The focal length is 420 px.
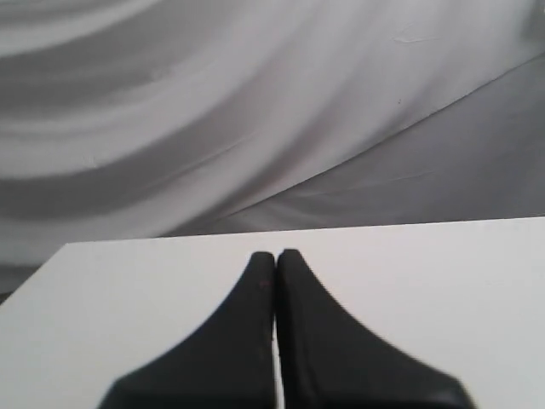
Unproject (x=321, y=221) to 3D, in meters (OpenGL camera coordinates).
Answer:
(0.152, -0.107, -1.260)

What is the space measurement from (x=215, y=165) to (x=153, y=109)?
219mm

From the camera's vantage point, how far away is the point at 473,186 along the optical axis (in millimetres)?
1224

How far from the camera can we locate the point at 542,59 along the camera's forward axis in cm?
107.0

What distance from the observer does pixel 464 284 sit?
1.792 ft

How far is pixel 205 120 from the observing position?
110.3cm

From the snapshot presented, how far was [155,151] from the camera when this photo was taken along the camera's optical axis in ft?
3.727

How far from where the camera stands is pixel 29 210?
1.199 meters

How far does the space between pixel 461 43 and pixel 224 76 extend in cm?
59.4

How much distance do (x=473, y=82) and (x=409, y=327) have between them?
2.691 feet

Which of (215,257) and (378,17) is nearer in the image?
(215,257)

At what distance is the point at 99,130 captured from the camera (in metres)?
1.109

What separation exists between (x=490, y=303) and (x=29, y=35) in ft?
3.608

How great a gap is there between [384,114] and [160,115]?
0.590m

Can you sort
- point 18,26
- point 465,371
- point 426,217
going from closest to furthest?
point 465,371
point 18,26
point 426,217

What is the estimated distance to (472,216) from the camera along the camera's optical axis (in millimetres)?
1269

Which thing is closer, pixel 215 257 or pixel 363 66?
pixel 215 257

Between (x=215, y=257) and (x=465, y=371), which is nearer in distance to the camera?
(x=465, y=371)

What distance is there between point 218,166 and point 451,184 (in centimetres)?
67.3

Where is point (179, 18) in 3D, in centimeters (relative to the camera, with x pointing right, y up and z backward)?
(-21.8, 39.7, -100.3)

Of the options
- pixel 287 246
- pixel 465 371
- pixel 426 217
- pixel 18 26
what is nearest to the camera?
pixel 465 371

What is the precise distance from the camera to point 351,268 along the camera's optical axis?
0.607 meters

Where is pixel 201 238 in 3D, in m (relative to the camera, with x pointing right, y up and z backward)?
(-0.124, -0.093, -0.744)
